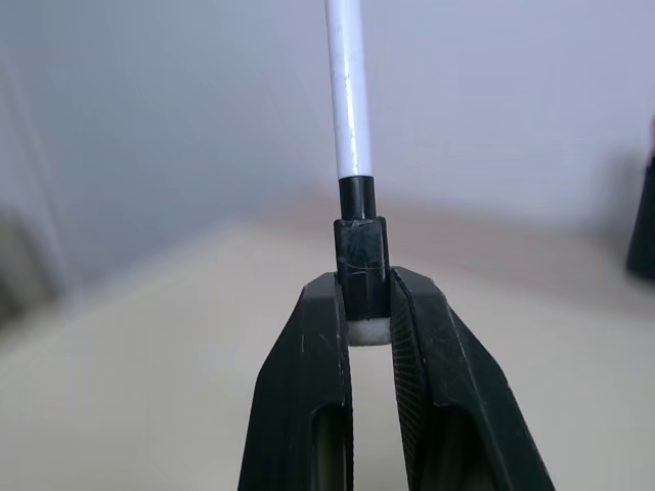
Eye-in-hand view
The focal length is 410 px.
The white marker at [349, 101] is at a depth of 100 millimeters.
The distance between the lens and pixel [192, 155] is 787 millimeters.
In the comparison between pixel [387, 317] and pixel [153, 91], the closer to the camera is pixel [387, 317].
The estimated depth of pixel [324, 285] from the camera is 90 millimeters.
